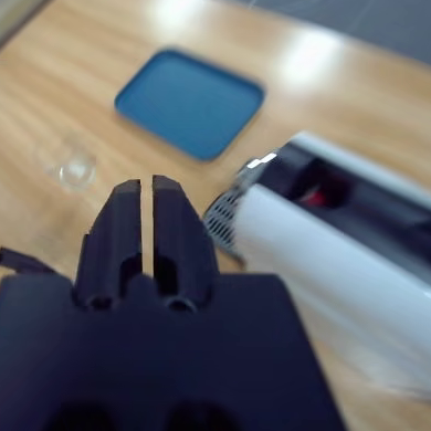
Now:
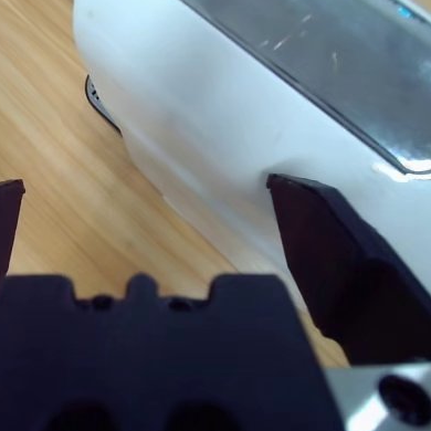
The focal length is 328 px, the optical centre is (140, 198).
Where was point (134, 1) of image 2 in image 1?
[282, 215]
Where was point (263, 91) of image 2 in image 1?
[370, 261]
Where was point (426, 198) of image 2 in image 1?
out of view
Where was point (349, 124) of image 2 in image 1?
[424, 278]
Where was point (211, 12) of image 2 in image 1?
[330, 222]
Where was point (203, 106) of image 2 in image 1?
[332, 266]
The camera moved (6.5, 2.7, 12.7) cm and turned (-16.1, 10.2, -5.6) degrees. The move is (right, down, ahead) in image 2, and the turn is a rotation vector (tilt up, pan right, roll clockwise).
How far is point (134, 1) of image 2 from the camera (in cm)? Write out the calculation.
Match in image 1: (282, 215)
Lens distortion: small
Corrected for the turn = (282, 215) rotated by (16.1, -10.2, 5.6) degrees = (221, 134)
Disparity in y = 134 - 1 = 133 px
Pixels from centre = 134 - 198 = -64 px
Depth = (focal length · move down - pixels from centre · move ahead) / disparity = (328 · 2.7 - (-64) · 12.7) / 133 = (885.6 - (-812.8)) / 133 = 1698.4 / 133 = 12.8 cm
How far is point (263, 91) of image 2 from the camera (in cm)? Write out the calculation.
Match in image 1: (370, 261)
Lens distortion: small
Corrected for the turn = (370, 261) rotated by (16.1, -10.2, 5.6) degrees = (286, 183)
Disparity in y = 183 - 91 = 92 px
Pixels from centre = 183 - 198 = -15 px
Depth = (focal length · move down - pixels from centre · move ahead) / disparity = (328 · 2.7 - (-15) · 12.7) / 92 = (885.6 - (-190.5)) / 92 = 1076.1 / 92 = 11.7 cm
